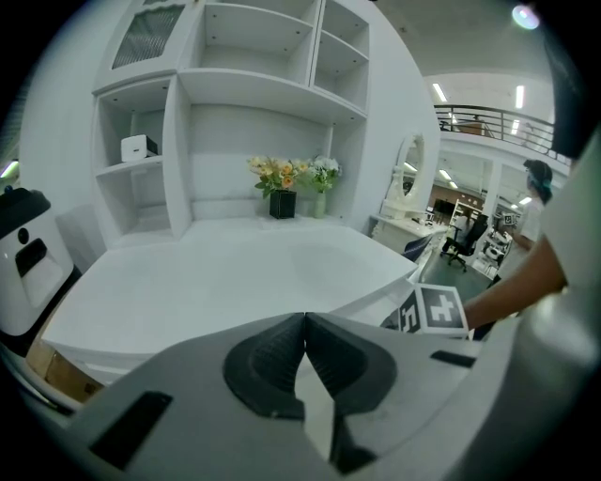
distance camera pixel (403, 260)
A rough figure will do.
I'd estimate 0.42 meters.
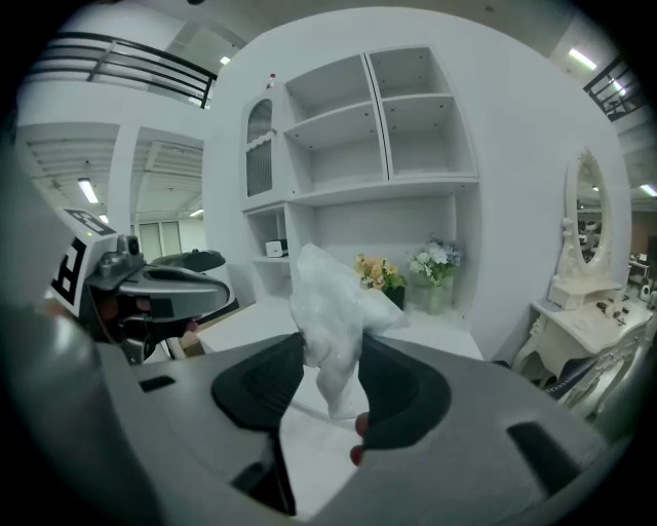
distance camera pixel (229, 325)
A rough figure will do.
I'd estimate 0.58 meters.
